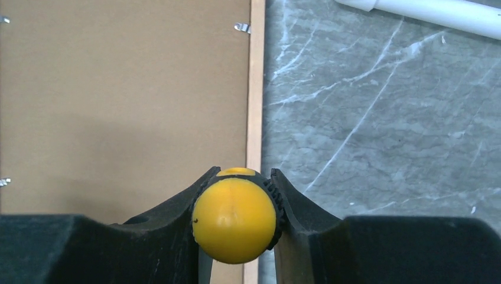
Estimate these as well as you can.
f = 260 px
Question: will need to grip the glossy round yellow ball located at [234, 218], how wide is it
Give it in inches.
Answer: roughly 1.1 inches

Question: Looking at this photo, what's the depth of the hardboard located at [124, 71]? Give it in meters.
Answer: roughly 0.297 meters

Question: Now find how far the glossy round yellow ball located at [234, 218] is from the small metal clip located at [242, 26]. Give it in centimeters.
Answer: roughly 25.7 centimeters

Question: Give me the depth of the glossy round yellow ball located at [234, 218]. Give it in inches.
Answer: roughly 3.2 inches

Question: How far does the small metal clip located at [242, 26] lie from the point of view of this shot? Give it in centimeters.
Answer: roughly 28.7 centimeters

